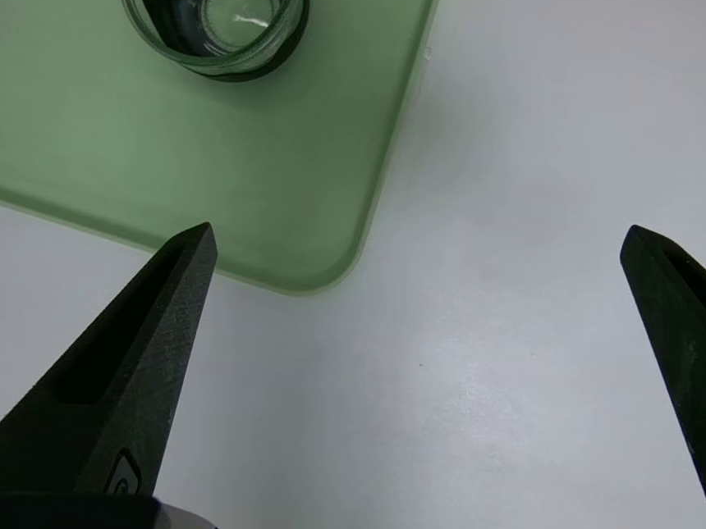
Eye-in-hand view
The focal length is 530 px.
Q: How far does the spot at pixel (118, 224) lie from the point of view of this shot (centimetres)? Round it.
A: 29 cm
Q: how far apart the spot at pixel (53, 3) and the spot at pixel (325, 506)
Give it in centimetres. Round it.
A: 31 cm
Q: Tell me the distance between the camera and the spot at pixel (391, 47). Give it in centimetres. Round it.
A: 27 cm
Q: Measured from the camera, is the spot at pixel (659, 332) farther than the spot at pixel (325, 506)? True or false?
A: false
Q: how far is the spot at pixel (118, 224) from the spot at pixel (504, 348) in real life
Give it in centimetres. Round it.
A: 22 cm
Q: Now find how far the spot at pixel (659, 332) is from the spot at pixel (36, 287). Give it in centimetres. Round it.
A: 31 cm
